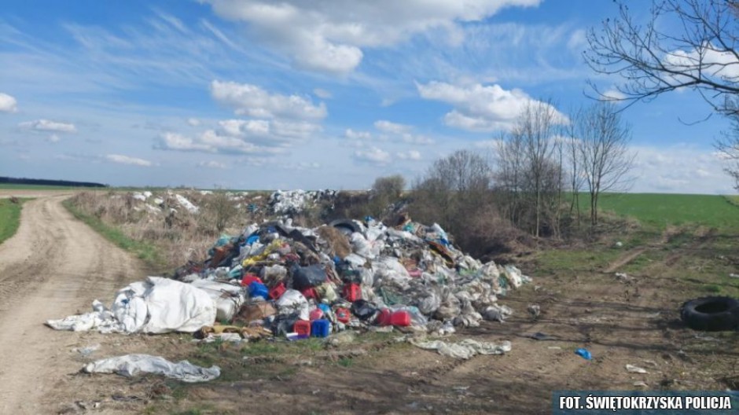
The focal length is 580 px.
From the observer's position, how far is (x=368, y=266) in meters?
12.9

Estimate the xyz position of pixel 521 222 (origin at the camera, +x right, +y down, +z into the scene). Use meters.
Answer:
(8.03, 0.77, 30.59)

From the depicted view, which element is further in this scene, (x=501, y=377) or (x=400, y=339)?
(x=400, y=339)

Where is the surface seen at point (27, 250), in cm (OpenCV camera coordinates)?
(-1041, 131, 1767)

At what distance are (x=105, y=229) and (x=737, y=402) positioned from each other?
24150mm

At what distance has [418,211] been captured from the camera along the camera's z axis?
3266cm

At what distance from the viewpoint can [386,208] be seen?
3638 cm

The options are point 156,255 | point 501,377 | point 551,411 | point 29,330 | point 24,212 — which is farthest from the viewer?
point 24,212

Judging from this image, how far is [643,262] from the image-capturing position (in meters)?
19.4

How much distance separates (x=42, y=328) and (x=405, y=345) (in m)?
5.38

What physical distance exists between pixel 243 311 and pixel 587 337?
18.7 ft

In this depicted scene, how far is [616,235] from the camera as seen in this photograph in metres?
27.5

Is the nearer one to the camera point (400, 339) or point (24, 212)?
point (400, 339)

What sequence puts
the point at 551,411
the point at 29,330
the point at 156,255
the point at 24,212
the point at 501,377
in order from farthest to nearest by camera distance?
the point at 24,212, the point at 156,255, the point at 29,330, the point at 501,377, the point at 551,411

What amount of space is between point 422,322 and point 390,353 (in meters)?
2.17

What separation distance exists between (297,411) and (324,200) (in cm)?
4105

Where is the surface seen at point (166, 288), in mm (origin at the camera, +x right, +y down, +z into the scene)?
(-3228, 1280, 9211)

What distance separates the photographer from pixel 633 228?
94.9 feet

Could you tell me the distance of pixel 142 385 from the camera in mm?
6047

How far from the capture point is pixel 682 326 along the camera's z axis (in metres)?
10.1

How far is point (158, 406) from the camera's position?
545 cm

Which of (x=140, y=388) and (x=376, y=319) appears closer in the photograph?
(x=140, y=388)

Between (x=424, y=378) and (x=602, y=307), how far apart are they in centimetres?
694
